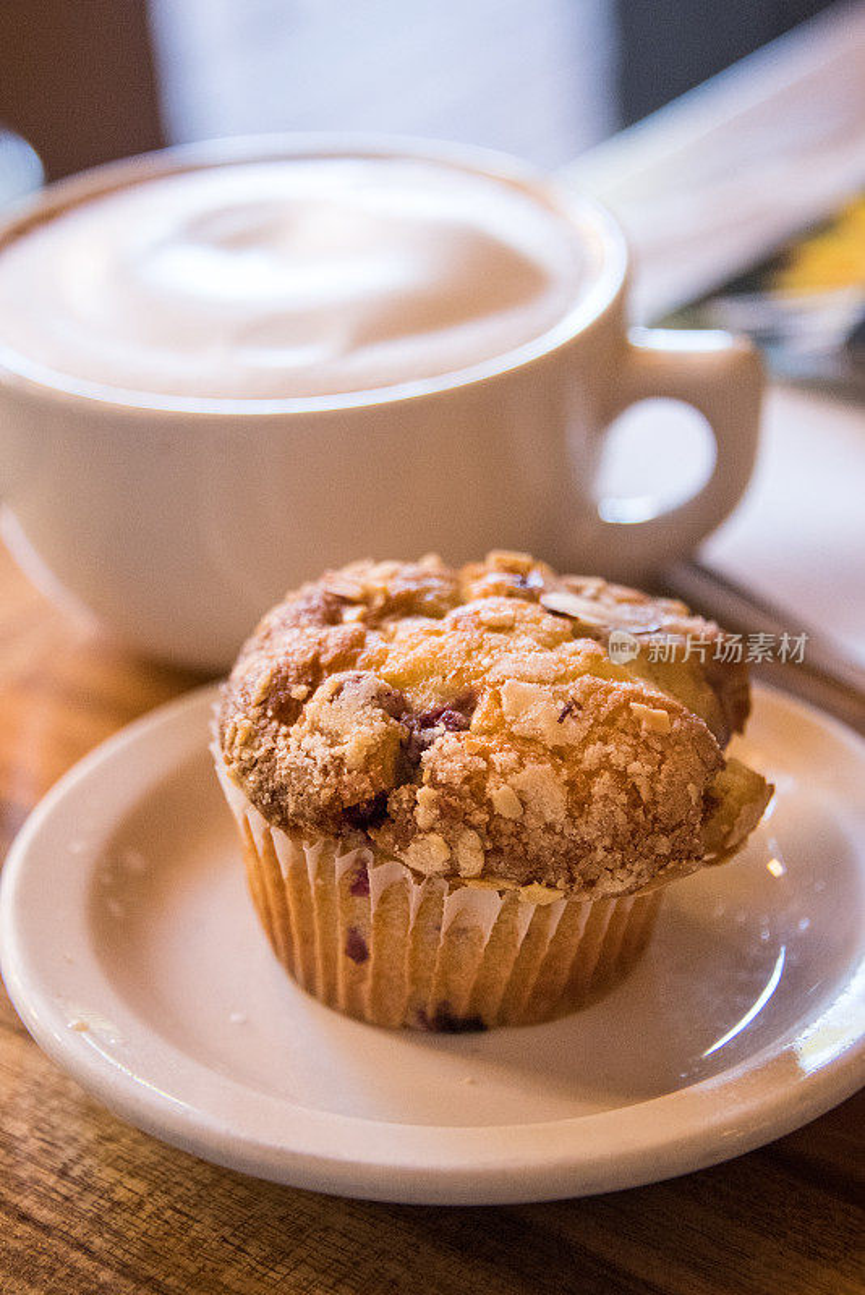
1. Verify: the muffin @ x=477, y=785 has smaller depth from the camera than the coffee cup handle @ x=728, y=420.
yes
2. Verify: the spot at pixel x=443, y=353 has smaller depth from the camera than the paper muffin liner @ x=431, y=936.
no
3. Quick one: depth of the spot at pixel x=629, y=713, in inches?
12.1
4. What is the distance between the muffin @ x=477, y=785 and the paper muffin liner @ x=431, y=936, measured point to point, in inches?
1.2
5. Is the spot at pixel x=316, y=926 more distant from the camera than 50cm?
no
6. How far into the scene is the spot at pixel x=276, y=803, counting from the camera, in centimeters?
31.0
